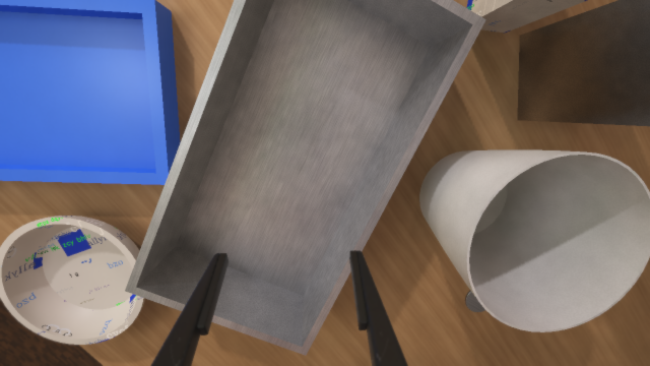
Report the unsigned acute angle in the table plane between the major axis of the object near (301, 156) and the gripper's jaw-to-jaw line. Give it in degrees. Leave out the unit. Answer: 64
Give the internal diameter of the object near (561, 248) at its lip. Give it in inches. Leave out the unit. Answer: 3.7
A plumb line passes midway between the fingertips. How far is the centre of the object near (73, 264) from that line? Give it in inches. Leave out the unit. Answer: 6.9
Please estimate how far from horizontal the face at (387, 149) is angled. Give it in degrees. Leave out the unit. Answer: 90
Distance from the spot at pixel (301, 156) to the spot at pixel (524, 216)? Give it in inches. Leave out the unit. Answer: 6.8
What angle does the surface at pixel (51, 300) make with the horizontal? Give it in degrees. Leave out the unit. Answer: 55
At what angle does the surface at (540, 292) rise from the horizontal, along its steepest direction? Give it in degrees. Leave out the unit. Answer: 84
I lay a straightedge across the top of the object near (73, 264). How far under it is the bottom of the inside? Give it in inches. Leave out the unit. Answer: 0.8
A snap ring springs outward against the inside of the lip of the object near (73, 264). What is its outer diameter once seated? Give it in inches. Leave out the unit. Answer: 3.6
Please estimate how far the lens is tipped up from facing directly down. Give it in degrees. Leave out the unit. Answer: 14
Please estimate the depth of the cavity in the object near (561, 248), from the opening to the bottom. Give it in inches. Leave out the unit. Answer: 3.8
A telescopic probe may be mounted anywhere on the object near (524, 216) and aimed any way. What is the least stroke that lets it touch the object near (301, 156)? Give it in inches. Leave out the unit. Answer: 1.2
